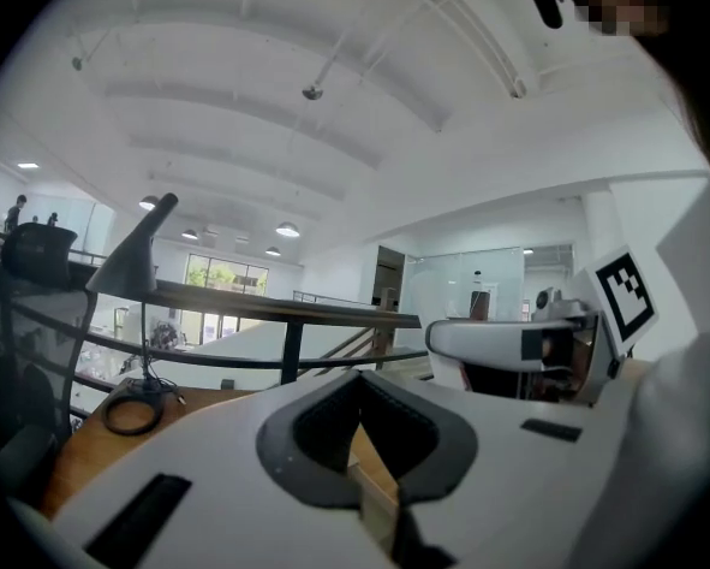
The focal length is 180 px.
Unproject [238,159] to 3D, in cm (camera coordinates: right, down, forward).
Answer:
(-240.2, -258.4, 291.2)

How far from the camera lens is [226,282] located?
506.7 centimetres

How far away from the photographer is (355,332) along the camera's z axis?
8.072 feet

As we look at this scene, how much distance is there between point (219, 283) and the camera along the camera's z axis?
4955 millimetres

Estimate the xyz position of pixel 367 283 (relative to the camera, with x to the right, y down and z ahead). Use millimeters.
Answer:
(244, -24, 3659)

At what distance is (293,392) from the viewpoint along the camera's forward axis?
76 mm

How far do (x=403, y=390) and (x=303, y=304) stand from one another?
0.584 meters

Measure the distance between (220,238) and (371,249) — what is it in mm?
4696

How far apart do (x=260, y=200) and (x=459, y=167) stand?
449.5 cm

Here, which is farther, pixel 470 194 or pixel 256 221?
pixel 256 221

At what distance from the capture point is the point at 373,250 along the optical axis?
3.727 metres

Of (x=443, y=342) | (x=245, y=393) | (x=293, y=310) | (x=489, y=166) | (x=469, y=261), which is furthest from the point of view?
(x=469, y=261)

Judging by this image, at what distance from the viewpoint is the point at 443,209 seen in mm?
1924

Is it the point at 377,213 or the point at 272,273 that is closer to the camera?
the point at 377,213

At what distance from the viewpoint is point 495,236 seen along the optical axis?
2807 millimetres

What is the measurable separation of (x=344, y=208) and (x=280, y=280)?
323.4 centimetres

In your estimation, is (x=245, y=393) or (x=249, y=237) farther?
(x=249, y=237)

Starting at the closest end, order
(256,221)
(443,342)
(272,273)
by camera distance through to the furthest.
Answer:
(443,342), (256,221), (272,273)

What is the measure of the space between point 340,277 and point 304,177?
2400 millimetres

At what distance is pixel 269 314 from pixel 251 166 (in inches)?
159.20

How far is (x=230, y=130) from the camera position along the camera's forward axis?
7.161 ft

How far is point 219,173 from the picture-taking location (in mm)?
3147

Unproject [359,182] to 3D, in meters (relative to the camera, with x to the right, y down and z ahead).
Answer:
(0.106, -2.186, 3.572)
